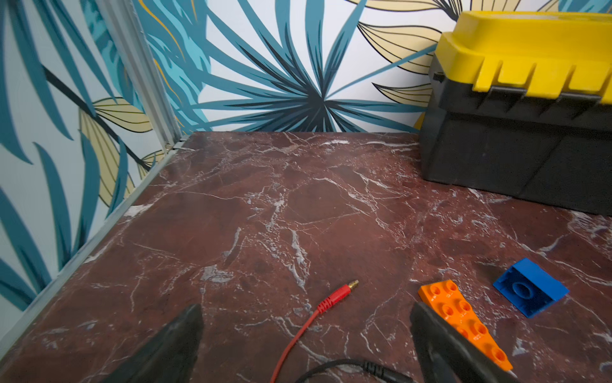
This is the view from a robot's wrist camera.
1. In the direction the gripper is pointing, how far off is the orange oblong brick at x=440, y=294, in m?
0.065 metres or so.
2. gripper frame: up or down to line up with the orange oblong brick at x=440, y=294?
Move down.
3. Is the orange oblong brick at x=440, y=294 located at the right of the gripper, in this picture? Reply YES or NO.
YES
